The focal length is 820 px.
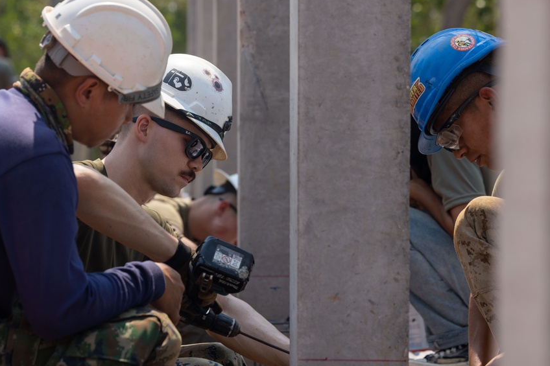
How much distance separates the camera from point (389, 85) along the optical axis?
3.05 m

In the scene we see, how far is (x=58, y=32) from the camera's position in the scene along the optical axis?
2821 millimetres

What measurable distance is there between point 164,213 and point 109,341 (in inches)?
152

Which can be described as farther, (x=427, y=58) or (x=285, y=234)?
(x=285, y=234)

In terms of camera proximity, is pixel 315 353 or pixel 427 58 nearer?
pixel 315 353

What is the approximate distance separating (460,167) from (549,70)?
3756mm

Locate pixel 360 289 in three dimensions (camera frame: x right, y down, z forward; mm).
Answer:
(324, 401, 3087)

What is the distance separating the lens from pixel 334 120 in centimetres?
305

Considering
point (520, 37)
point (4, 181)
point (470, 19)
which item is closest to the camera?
point (520, 37)

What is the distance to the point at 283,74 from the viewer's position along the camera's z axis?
5572mm

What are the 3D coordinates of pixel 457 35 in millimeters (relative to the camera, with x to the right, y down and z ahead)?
(884, -716, 3966)

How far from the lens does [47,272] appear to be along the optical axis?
245 centimetres

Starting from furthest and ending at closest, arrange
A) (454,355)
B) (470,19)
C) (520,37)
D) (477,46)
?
(470,19), (454,355), (477,46), (520,37)

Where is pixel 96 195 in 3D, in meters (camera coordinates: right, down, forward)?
(-0.65, 0.05, 2.97)

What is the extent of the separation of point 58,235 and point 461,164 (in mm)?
3139

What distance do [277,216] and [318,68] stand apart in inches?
103

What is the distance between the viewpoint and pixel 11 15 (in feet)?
62.4

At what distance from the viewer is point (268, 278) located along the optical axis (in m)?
5.52

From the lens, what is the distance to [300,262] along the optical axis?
3.06 m

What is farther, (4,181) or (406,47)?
(406,47)

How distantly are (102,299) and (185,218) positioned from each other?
13.8ft

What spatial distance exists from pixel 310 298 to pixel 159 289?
0.59 m

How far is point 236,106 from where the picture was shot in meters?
7.79
